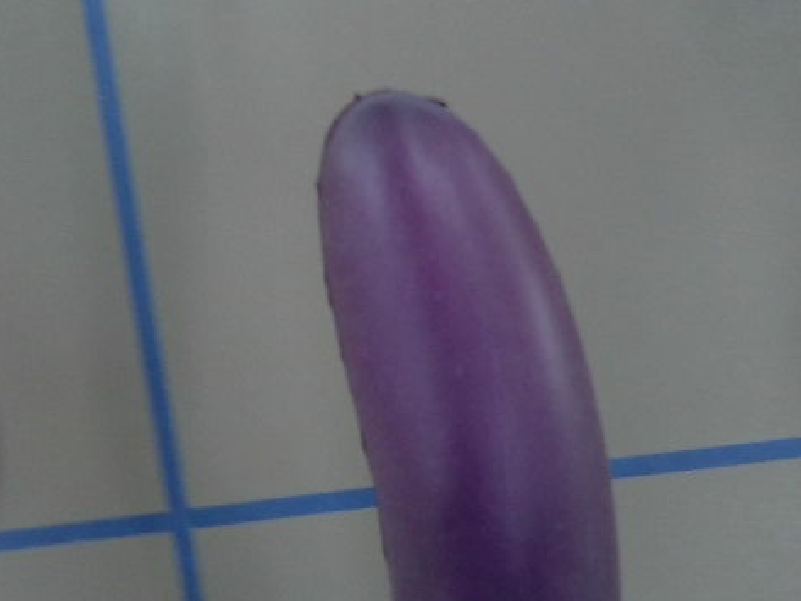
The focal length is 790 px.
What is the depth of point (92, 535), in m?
0.40
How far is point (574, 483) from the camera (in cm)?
12.1
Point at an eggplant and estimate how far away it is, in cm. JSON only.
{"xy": [461, 351], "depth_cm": 11.5}
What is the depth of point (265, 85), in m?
0.39
